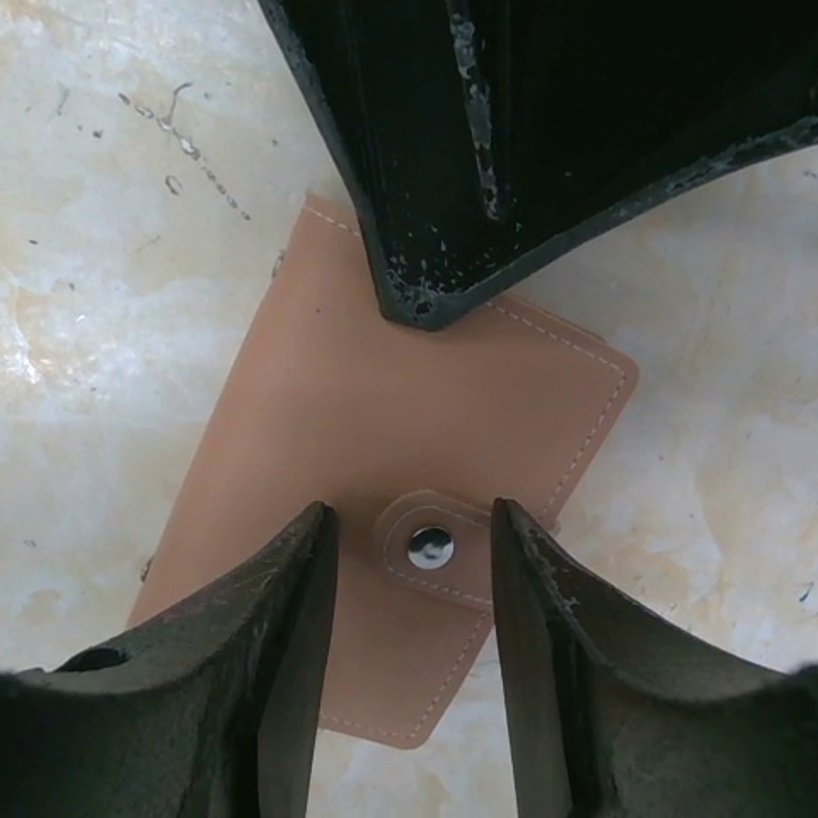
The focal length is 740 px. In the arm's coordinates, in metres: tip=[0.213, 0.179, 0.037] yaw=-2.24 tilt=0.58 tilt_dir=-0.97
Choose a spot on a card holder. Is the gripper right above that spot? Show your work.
Card holder: at (394, 421)
Where the gripper would land: (413, 513)
Error right in the image ~ -0.003 m
Error up in the image ~ 0.019 m
Image right, in the arm's axes = (cos(yaw), sin(yaw)) = (cos(-2.24), sin(-2.24)) = (-0.620, -0.784)
Image up, in the arm's axes = (-sin(yaw), cos(yaw)) = (0.784, -0.620)
Move = error right * image right + error up * image up = -0.003 * (-0.620, -0.784) + 0.019 * (0.784, -0.620) = (0.017, -0.009) m
Target = tip + move = (0.213, 0.179) + (0.017, -0.009) = (0.230, 0.170) m
Length of the move = sqrt(0.017**2 + (-0.009)**2) = 0.019 m
Lined up (within 0.02 m)? 0.019 < 0.02, so yes
